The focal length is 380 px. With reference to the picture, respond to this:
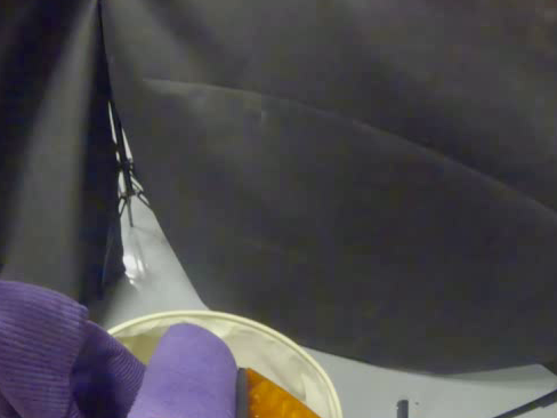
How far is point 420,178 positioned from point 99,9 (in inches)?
25.39

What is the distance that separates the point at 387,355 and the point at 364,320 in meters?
0.154

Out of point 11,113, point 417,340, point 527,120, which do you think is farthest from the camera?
point 417,340

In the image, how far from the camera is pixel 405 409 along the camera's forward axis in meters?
0.752

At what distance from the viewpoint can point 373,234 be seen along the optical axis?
1.927 ft

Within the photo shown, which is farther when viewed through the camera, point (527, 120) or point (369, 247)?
point (369, 247)

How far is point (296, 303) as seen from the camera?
0.737 meters

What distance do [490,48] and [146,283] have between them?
0.954 meters

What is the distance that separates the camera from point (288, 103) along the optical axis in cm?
54.3

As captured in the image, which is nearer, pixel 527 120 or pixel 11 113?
pixel 527 120

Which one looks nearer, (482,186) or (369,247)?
(482,186)

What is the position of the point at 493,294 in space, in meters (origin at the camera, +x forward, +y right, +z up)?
(0.554, 0.391, -0.163)

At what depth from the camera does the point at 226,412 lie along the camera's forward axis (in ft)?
0.322

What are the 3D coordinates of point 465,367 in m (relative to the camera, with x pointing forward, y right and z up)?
(0.699, 0.454, -0.406)

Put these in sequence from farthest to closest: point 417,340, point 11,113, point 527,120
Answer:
point 417,340
point 11,113
point 527,120

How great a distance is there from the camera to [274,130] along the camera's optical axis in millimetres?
569

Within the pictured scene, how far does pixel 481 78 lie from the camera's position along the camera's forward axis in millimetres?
428

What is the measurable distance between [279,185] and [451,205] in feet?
0.928

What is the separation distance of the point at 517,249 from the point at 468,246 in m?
0.089

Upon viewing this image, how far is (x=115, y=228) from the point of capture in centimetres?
78.1

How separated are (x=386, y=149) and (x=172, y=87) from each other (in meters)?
0.370

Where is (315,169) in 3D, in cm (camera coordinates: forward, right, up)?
(57.0, 6.0, 7.1)

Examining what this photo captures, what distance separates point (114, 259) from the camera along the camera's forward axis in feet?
2.680
